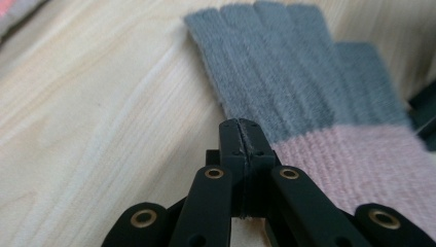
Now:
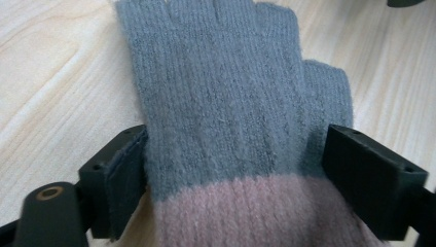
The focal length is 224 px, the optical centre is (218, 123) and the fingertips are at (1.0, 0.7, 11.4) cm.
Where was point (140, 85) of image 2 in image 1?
[217, 77]
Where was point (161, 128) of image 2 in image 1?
[242, 106]
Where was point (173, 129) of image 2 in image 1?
[253, 106]
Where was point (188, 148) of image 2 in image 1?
[268, 117]
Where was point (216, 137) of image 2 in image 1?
[286, 107]
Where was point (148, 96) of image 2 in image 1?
[224, 84]
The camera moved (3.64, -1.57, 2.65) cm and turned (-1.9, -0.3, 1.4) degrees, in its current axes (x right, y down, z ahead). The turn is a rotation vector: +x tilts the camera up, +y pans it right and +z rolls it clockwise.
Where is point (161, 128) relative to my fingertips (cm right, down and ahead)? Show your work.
Match in image 1: (242, 106)
Lens distortion: small
Without the rotation = (242, 106) rotated by (1.9, 0.3, -1.4) degrees = (243, 98)
Parallax in x = 243 - 161 = 82 px
Pixels from centre = 243 - 218 = 25 px
Depth = (focal length * move right - pixels from centre * move ahead) / parallax = (224 * 3.64 - 25 * 2.65) / 82 = (815.36 - 66.25) / 82 = 749.11 / 82 = 9.1 cm
Right of the camera = (x - centre x) * depth / focal length = (161 - 218) * 9.1 / 224 = -2.3 cm
Down from the camera = (y - centre y) * depth / focal length = (128 - 123) * 9.1 / 224 = 0.2 cm
From the fingertips = (right, down, depth) - fingertips = (-2.3, 0.2, 9.1) - (1.0, 0.7, 11.4) = (-3.3, -0.5, -2.3) cm
Would closing now pinch that exact spot? maybe
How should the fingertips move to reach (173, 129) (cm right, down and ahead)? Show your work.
Match in image 1: (253, 106)
Lens distortion: small
Without the rotation = (253, 106) rotated by (1.9, 0.3, -1.4) degrees = (254, 98)
Parallax in x = 254 - 173 = 81 px
Pixels from centre = 254 - 218 = 36 px
Depth = (focal length * move right - pixels from centre * move ahead) / parallax = (224 * 3.64 - 36 * 2.65) / 81 = (815.36 - 95.4) / 81 = 719.96 / 81 = 8.9 cm
Right of the camera = (x - centre x) * depth / focal length = (173 - 218) * 8.9 / 224 = -1.8 cm
Down from the camera = (y - centre y) * depth / focal length = (129 - 123) * 8.9 / 224 = 0.2 cm
From the fingertips = (right, down, depth) - fingertips = (-1.8, 0.2, 8.9) - (1.0, 0.7, 11.4) = (-2.8, -0.5, -2.5) cm
Would closing now pinch that exact spot? maybe
